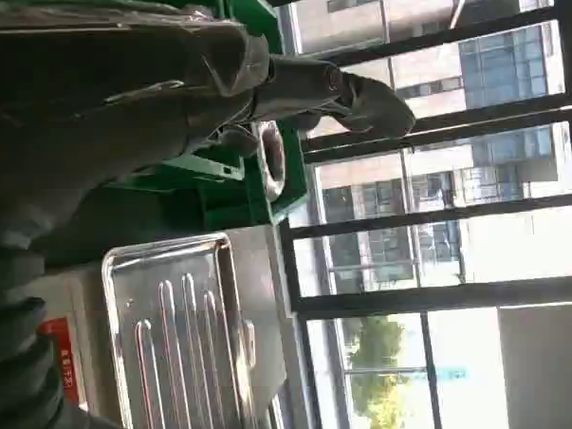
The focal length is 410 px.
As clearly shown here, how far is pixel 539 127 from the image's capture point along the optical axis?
2.054 m

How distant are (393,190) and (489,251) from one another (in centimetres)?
63.1

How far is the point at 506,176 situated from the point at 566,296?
0.696 meters

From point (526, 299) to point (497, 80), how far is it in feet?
3.885

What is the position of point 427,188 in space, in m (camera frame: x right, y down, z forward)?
(0.809, -0.149, 2.303)

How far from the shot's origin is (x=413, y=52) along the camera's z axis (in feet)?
7.585

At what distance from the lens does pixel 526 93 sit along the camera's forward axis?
207.8 centimetres

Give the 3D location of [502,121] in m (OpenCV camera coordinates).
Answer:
(1.151, -0.493, 2.120)

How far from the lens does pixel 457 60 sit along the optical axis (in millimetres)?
2222

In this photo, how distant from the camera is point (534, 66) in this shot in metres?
2.062

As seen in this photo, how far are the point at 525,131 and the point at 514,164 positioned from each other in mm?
178

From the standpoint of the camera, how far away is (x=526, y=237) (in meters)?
2.094

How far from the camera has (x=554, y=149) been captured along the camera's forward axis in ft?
6.630

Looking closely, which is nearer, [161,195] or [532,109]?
[161,195]

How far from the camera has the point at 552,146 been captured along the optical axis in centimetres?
202.4
